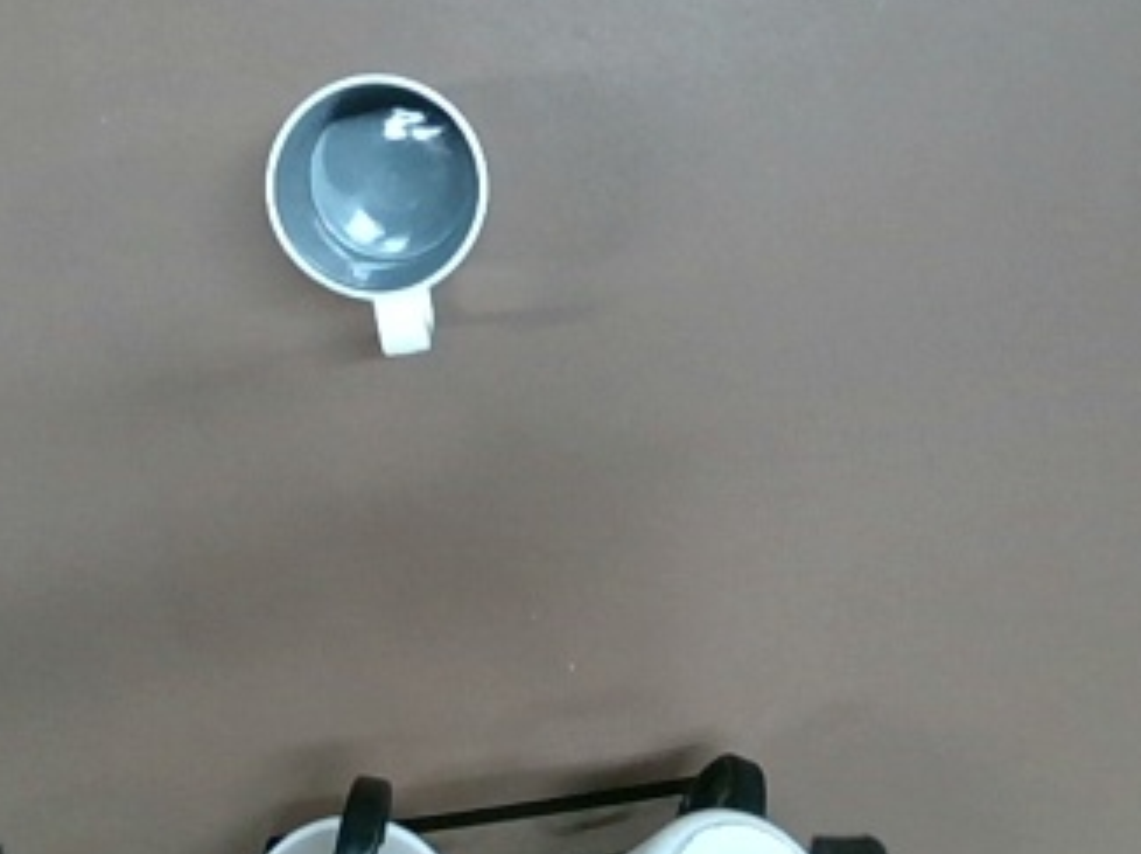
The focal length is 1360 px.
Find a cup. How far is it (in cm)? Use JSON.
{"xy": [372, 166], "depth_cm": 58.0}
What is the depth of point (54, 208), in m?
0.59
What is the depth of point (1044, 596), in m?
0.63
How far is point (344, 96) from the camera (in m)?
0.53
